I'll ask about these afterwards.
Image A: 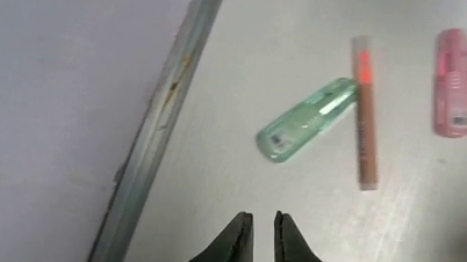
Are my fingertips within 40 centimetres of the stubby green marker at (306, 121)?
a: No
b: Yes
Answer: b
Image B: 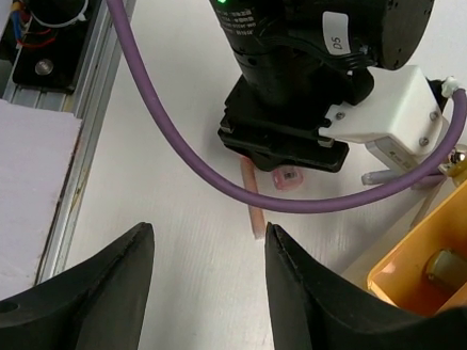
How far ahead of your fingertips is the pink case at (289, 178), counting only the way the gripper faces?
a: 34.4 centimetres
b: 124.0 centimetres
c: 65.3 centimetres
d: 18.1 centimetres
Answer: d
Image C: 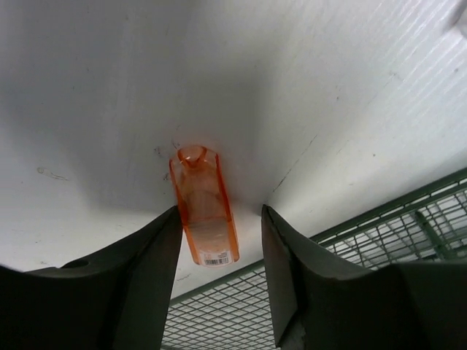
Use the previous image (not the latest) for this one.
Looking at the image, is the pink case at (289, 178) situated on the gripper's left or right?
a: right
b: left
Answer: a
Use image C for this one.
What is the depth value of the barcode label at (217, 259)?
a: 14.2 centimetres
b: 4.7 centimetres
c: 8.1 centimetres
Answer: a
